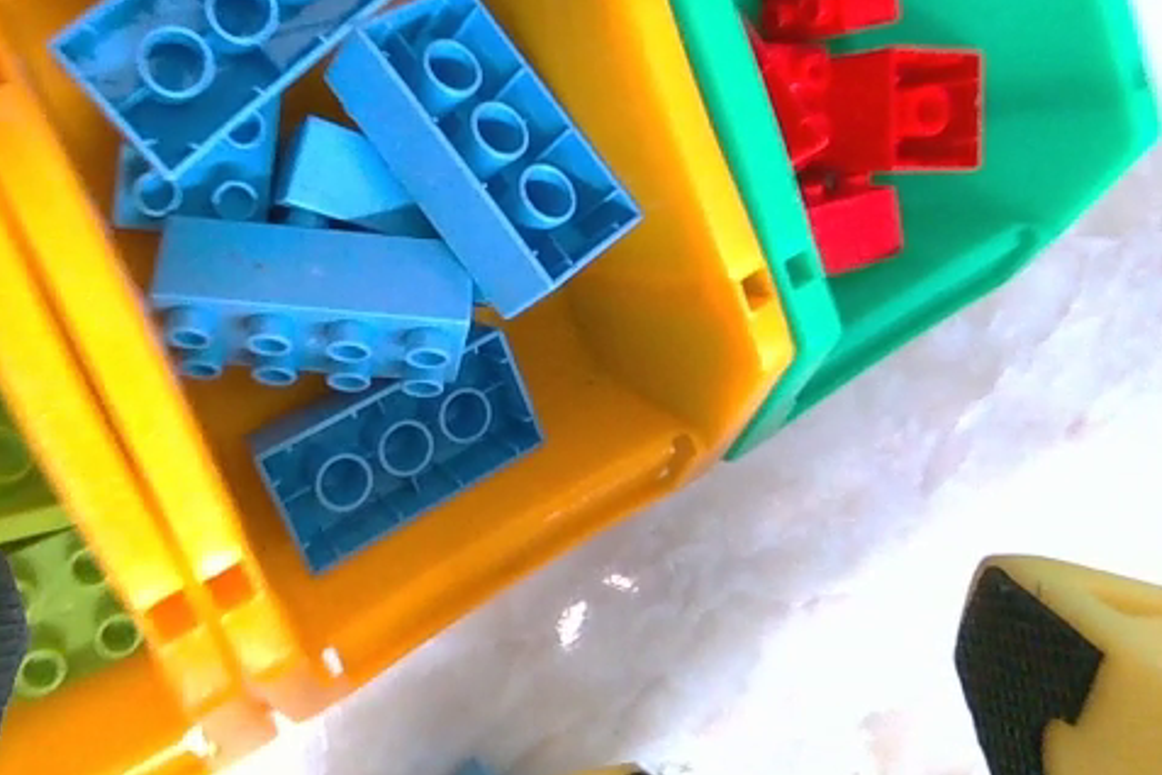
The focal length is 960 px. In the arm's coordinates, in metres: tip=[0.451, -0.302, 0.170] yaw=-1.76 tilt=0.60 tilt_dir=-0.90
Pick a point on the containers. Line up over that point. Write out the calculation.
Containers: pixel (702, 227)
Spot straight below the gripper: (236, 384)
Gap right in the image ≈ 0.076 m
Gap up in the image ≈ 0.037 m
Image right, in the arm's axes = (cos(yaw), sin(yaw)) = (cos(-1.76), sin(-1.76)) = (-0.188, -0.982)
Image up, in the arm's axes = (-sin(yaw), cos(yaw)) = (0.982, -0.188)
Move = gap right · image right + gap up · image up = 0.076 · (-0.188, -0.982) + 0.037 · (0.982, -0.188) = (0.022, -0.082) m
Target = tip + move = (0.451, -0.302) + (0.022, -0.082) = (0.473, -0.384) m
Distance to move = √(0.022² + (-0.082)²) = 0.085 m
Already lined up (within 0.02 m)? 0.085 ≥ 0.02, so no
